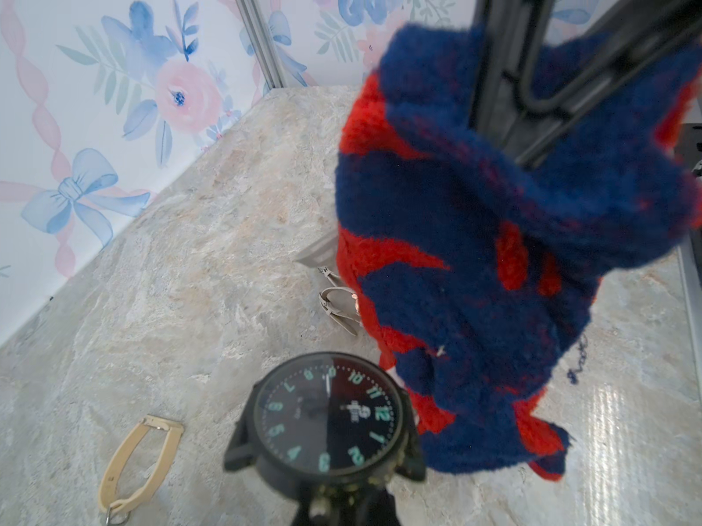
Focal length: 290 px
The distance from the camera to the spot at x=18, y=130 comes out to 388 mm.
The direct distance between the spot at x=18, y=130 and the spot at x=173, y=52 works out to 269 mm.
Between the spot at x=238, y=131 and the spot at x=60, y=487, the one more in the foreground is the spot at x=60, y=487.
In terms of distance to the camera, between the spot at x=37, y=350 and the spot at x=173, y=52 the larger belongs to the spot at x=173, y=52.
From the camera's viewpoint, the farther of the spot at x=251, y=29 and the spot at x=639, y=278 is the spot at x=251, y=29.
